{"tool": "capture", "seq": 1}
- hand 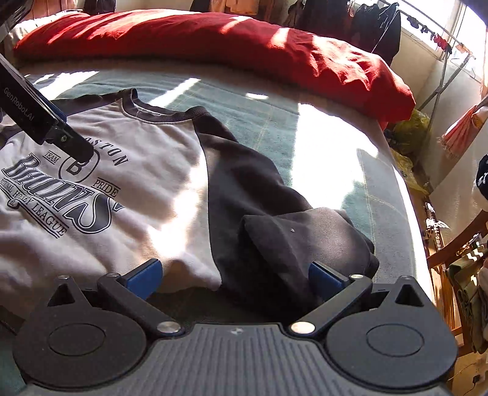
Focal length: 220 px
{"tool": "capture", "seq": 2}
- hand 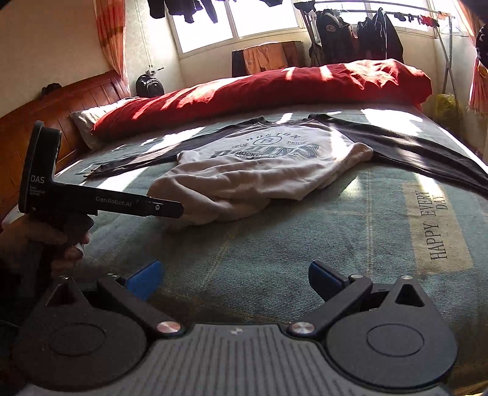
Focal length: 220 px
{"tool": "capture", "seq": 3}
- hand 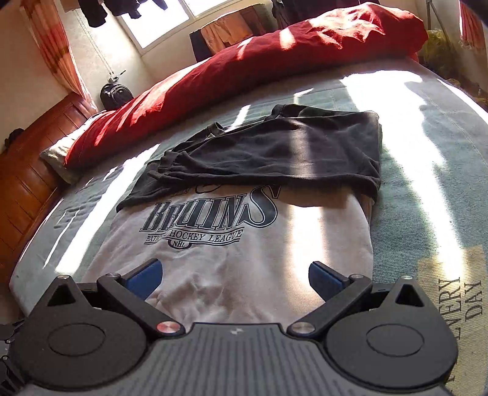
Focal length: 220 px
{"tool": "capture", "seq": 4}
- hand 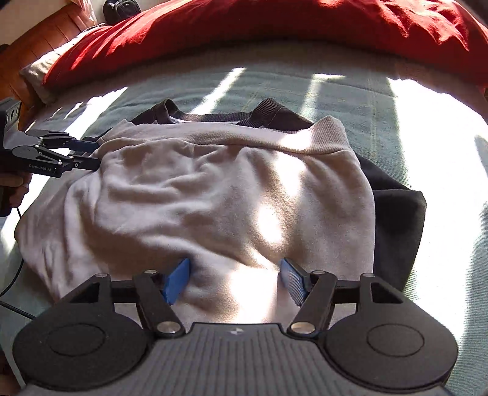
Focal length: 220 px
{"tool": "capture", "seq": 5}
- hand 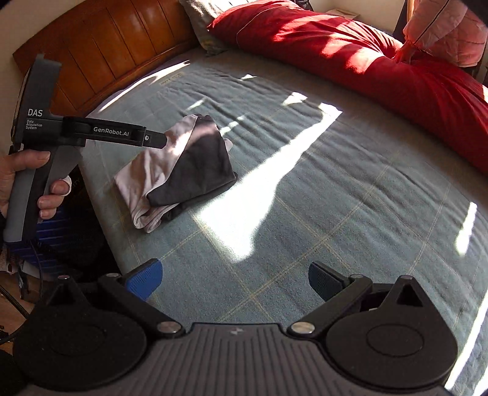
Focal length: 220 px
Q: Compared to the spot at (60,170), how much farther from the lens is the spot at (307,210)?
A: It's 23.3 cm farther away.
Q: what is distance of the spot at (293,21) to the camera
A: It's 66.1 cm away.
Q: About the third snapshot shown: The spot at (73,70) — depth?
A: It's 123.8 cm away.
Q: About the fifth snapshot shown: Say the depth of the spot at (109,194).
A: Maybe 53.4 cm.
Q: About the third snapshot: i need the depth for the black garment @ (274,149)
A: It's about 30.6 cm away.
